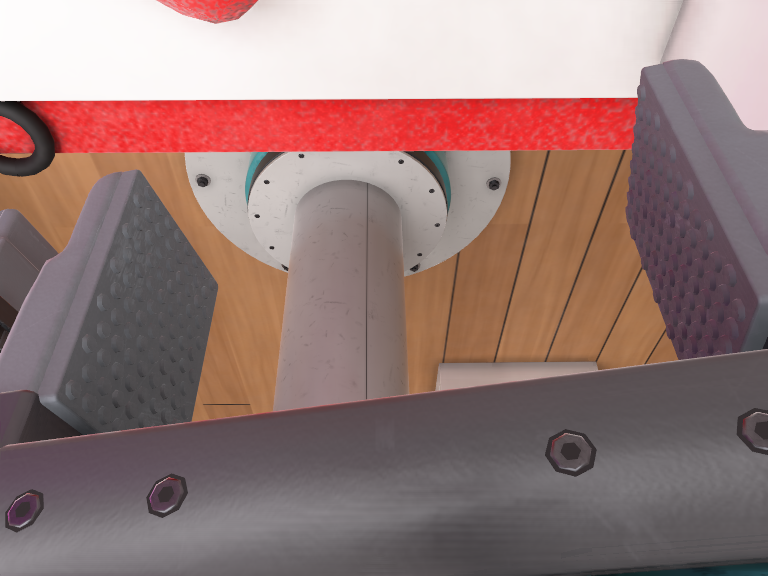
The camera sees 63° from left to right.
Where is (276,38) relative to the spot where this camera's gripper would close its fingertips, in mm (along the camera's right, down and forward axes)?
(-60, -115, 206)

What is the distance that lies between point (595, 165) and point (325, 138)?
80.6cm

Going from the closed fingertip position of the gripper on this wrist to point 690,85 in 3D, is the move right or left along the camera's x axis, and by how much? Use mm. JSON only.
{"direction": "right", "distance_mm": 47}

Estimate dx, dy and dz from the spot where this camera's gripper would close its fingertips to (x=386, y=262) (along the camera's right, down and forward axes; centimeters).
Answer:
(0.1, -1.5, 72.2)

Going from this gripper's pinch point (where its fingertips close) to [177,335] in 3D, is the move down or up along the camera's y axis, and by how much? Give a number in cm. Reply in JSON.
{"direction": "down", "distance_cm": 2.9}

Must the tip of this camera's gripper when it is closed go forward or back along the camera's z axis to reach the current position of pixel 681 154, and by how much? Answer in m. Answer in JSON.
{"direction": "back", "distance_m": 0.036}

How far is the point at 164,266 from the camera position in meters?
0.127

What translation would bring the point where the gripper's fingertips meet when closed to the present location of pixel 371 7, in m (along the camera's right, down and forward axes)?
(-0.009, -0.126, 0.193)

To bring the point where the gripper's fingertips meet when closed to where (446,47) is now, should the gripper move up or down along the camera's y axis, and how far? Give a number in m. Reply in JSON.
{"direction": "up", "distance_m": 0.112}

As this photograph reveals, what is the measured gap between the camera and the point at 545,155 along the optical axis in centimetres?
107.2

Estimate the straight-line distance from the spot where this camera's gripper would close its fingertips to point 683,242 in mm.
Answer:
56

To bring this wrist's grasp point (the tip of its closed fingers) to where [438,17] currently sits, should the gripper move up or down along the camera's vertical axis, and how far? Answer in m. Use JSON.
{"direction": "up", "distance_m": 0.123}

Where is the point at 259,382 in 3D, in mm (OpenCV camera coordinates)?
(-328, 249, 1639)

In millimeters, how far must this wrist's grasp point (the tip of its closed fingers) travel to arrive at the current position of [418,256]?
931

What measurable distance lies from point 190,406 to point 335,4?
0.847 feet

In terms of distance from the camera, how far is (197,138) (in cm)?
40.3

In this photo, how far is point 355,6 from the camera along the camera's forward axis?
0.322m

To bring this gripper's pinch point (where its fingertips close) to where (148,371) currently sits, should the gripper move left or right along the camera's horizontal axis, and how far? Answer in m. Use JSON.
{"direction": "left", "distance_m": 0.045}

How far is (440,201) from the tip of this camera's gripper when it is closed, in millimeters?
844

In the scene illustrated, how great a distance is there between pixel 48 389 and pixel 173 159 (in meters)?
1.051
